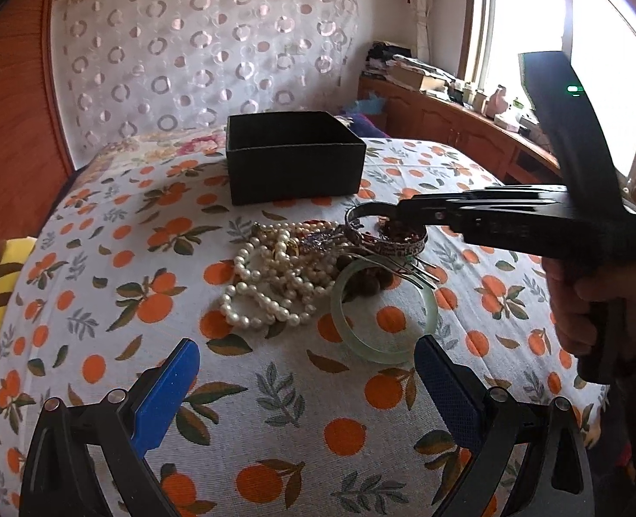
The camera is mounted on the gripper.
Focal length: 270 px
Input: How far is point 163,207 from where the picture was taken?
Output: 23.5 centimeters
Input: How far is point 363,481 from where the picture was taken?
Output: 9.4 centimeters
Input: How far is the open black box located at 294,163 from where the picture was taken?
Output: 22.3 centimeters
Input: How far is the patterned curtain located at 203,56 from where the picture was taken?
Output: 137.7 centimeters
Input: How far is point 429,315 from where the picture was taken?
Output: 16.4 centimeters
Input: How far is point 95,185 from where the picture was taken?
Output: 27.0 centimeters
